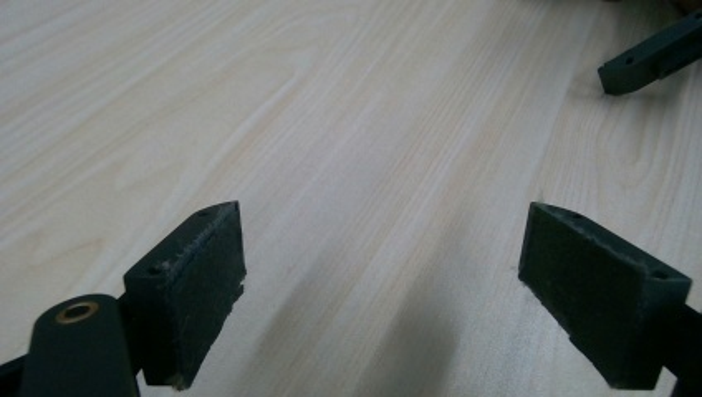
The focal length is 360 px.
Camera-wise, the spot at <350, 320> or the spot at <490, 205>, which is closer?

That's the spot at <350, 320>.

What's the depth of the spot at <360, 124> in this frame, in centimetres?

Maybe 16.7 cm.

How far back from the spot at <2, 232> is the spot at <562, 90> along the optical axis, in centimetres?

5.1 cm, approximately.

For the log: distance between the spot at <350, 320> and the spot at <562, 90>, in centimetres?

They're about 15.9 cm apart.

